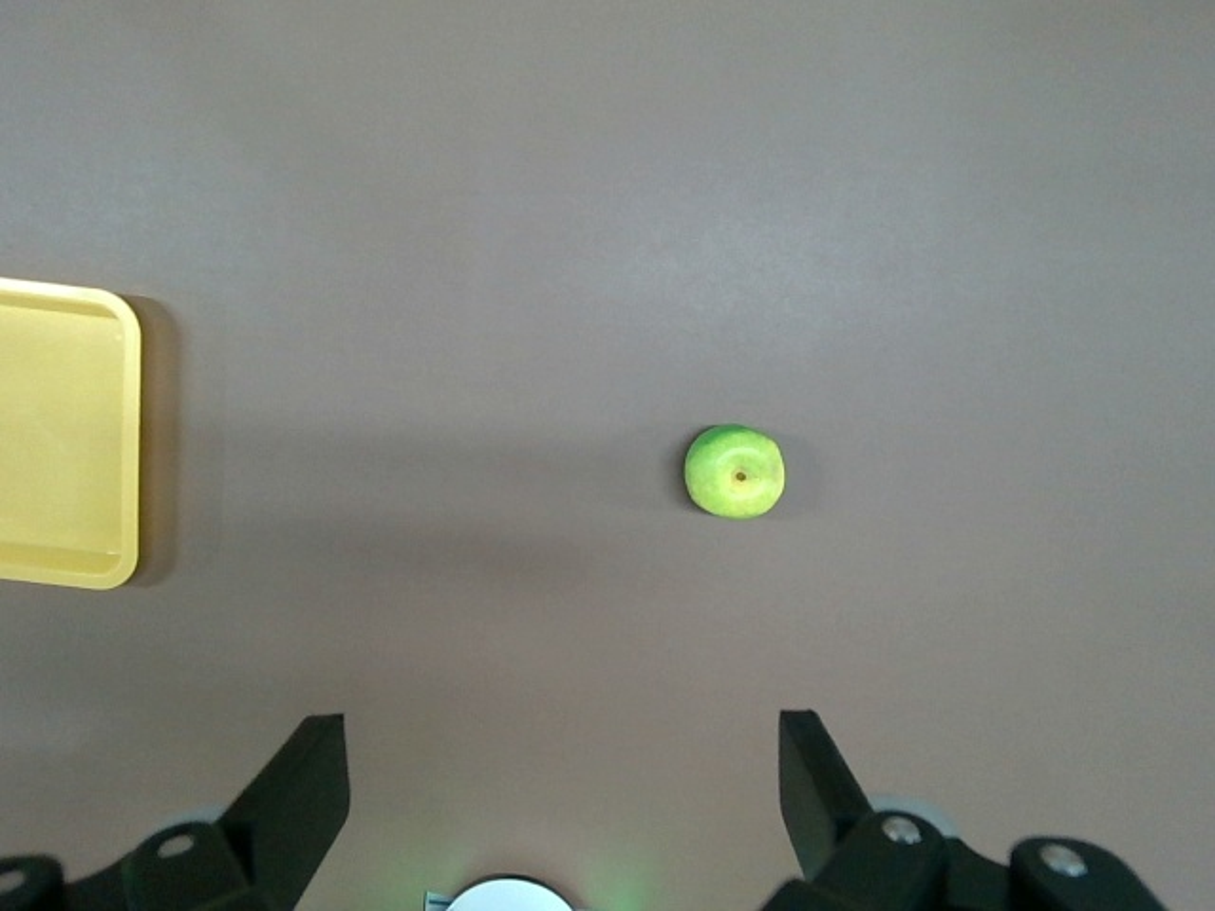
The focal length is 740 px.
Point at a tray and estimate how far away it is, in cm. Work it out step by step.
Location: (69, 340)
Opposite edges: (70, 287), (70, 585)
Span in the image = 585 − 287 = 298 px
Physical span ≈ 26.1 cm
Distance = focal length × physical span / span in the image = 740 × 26.1 / 298 = 64.8 cm
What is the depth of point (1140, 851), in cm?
69.8
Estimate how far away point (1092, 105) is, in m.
0.59
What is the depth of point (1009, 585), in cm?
65.9
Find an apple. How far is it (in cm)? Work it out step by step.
Location: (731, 465)
Opposite edges: (686, 472), (783, 472)
Span in the image = 783 − 686 = 97 px
Physical span ≈ 7.7 cm
Distance = focal length × physical span / span in the image = 740 × 7.7 / 97 = 58.7 cm
